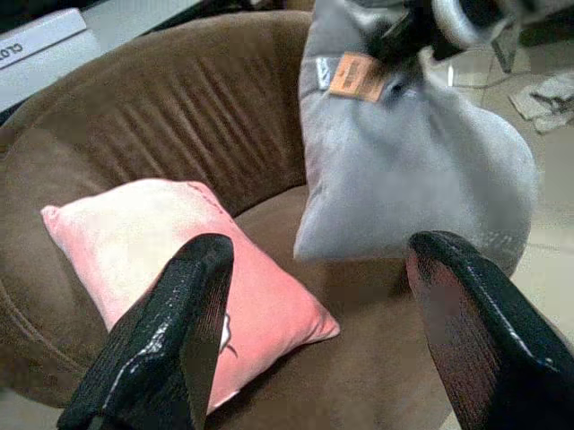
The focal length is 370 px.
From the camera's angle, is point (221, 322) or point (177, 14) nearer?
point (221, 322)

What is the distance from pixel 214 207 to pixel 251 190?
205mm

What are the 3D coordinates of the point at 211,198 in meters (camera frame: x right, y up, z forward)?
(-0.144, 0.032, 0.661)

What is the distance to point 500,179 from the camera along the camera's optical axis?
40.0 centimetres

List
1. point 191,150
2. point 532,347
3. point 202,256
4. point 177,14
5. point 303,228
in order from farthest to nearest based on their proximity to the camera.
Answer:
1. point 177,14
2. point 191,150
3. point 303,228
4. point 202,256
5. point 532,347

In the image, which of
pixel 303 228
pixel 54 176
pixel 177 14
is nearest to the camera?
pixel 303 228

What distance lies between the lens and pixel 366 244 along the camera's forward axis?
37.3 centimetres

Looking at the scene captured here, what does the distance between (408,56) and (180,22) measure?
76.8 cm

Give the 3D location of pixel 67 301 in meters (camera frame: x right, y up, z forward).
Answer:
(-0.317, -0.121, 0.518)

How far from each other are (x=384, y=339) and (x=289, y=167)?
17.12 inches

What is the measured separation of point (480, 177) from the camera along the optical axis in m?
0.39

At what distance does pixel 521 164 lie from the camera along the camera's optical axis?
0.41 metres

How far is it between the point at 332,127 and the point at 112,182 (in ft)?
1.54

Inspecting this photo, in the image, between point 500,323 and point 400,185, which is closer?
point 500,323

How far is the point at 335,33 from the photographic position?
0.37 meters

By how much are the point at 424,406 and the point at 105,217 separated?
52.0cm

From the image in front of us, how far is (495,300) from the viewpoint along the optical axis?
68 mm

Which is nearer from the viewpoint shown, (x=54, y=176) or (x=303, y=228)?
(x=303, y=228)

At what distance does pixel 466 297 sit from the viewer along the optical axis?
2.83 inches

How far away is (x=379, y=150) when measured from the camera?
356 mm

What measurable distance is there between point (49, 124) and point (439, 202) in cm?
63.6

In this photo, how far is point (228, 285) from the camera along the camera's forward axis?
9.6 centimetres

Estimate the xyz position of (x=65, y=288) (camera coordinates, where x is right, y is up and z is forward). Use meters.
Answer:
(-0.324, -0.103, 0.524)
